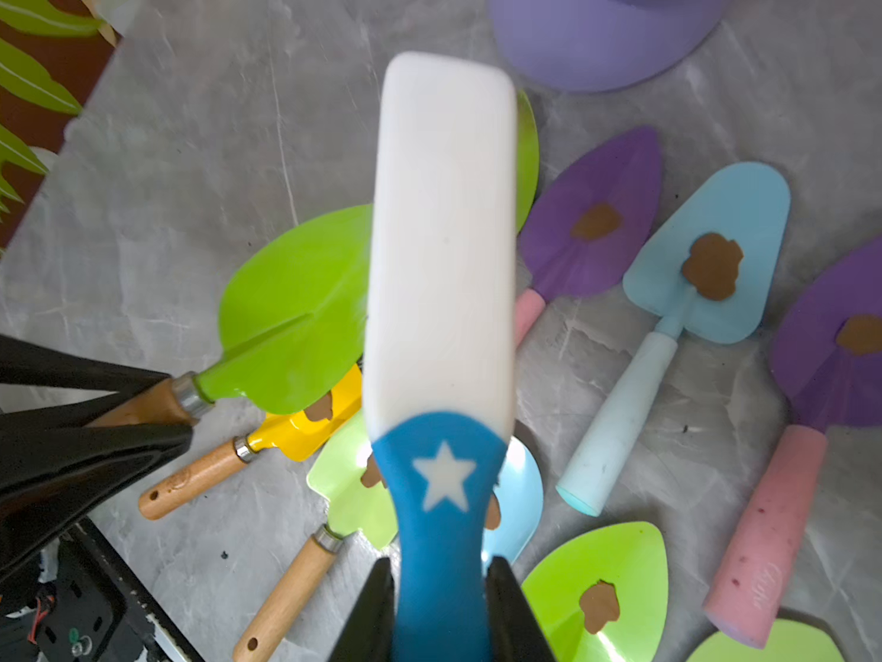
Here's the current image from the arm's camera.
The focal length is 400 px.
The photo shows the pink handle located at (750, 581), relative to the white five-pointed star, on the right.
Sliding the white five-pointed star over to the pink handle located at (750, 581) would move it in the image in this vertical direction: down.
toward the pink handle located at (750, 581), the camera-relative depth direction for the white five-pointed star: farther
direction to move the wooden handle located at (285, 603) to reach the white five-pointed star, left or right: right
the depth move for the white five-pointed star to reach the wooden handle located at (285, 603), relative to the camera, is farther
